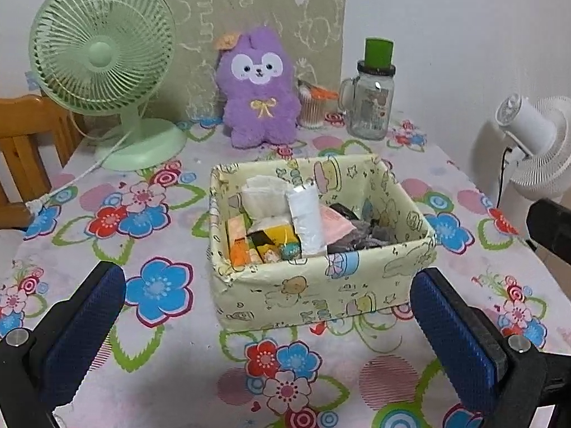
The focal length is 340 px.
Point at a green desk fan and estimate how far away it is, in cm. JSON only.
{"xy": [101, 39], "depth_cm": 38.6}
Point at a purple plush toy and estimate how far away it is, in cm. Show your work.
Pixel: (254, 74)
Edges: (224, 94), (293, 82)
Size in pixels = √((293 − 224)² + (94 − 82)²) = 70 px
Real size ≈ 12.5 cm
Distance = focal length × real size ÷ size in pixels = 340 × 12.5 ÷ 70 = 60.7 cm
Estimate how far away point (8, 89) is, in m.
0.59
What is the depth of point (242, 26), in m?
0.62
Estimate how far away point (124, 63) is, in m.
0.42
